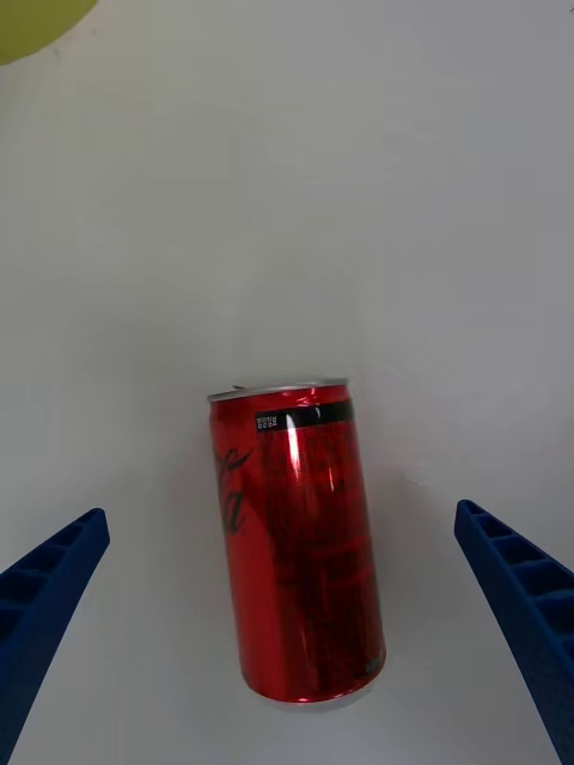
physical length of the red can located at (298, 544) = 9.8 cm
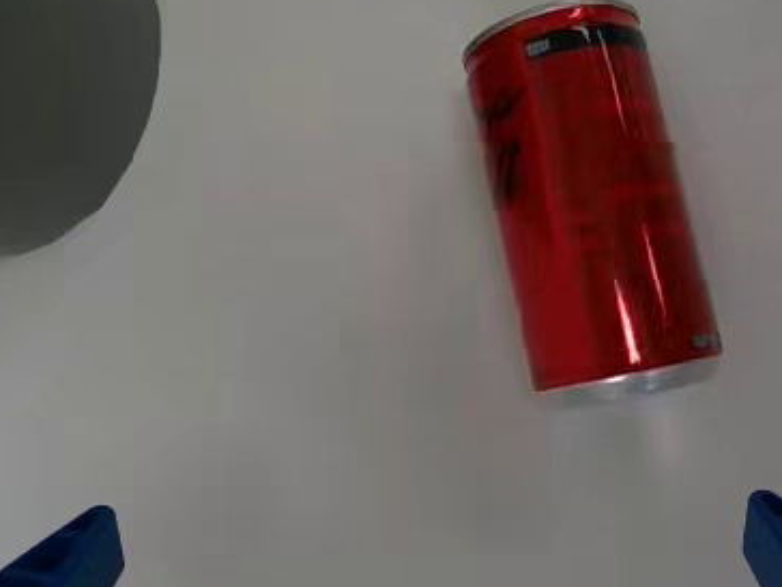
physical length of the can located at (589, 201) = 10.3 cm
